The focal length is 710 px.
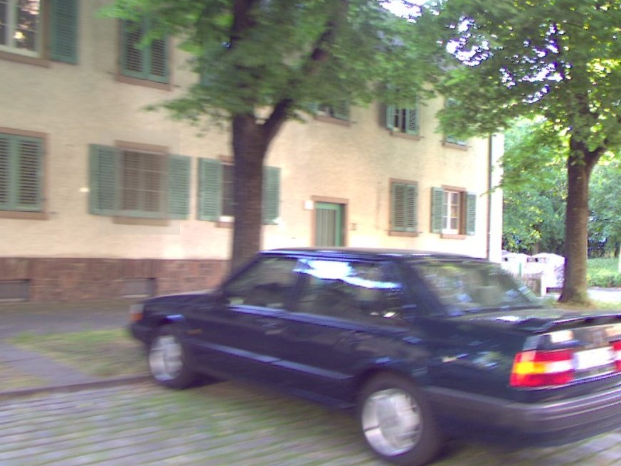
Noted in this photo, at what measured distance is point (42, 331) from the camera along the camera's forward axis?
887cm

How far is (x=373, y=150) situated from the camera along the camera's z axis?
19.8 m

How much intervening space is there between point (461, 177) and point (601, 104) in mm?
8223

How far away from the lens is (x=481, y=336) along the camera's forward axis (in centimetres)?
439

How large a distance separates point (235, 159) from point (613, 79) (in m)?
9.06

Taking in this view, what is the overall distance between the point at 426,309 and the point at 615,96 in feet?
31.3

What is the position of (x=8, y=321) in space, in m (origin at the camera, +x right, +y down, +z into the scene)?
(-4.38, 1.24, 9.94)

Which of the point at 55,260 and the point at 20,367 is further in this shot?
the point at 55,260

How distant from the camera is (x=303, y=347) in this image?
17.6ft

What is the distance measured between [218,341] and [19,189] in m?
8.16

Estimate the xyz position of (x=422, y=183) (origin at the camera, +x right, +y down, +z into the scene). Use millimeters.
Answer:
(3295, -1389, 21352)

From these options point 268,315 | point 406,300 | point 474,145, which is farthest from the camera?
point 474,145

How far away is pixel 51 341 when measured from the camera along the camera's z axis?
27.3 ft

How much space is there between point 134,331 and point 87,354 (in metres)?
0.75

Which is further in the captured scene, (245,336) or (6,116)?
(6,116)

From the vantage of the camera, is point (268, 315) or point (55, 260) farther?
point (55, 260)

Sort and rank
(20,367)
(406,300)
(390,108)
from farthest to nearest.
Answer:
(390,108)
(20,367)
(406,300)

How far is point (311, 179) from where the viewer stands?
18112mm

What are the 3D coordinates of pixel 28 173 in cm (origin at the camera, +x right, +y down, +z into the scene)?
(-527, -106, 1291)

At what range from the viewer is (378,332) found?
4863 millimetres

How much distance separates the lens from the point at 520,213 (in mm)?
46129

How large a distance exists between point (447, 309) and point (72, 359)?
4.44 meters

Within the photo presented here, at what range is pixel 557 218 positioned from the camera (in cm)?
5394
